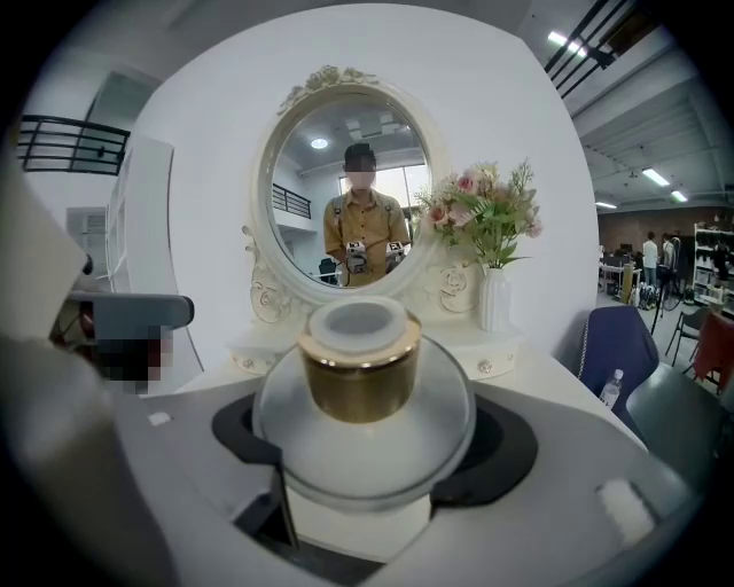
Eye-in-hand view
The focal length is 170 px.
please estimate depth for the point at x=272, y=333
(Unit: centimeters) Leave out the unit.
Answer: 45.1
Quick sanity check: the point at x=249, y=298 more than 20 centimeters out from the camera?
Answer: Yes.
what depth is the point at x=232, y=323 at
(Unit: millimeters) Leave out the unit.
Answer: 505
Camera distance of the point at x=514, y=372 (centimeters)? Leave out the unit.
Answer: 28.2
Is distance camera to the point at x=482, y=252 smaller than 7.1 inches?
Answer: No.
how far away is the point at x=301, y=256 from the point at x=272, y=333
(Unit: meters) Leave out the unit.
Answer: 0.235
